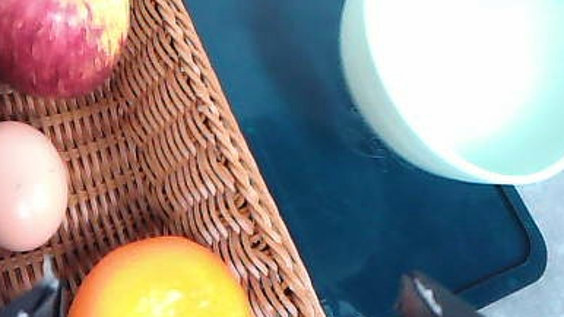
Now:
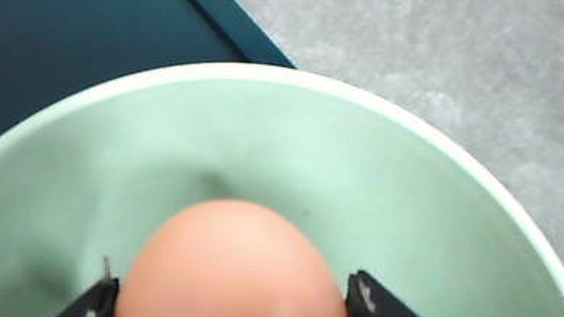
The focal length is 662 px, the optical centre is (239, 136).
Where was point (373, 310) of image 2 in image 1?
on the gripper
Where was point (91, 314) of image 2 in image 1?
on the gripper
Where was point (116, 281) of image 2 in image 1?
on the gripper
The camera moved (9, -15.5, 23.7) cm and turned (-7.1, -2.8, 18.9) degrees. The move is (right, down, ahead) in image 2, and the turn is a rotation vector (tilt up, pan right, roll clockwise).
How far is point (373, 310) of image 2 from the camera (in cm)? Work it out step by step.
Same point in image 1: it moves with the camera, so can't triangulate
Depth ≈ 11.0 cm
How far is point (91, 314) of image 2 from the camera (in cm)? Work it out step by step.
Same point in image 1: it moves with the camera, so can't triangulate
Depth ≈ 10.9 cm
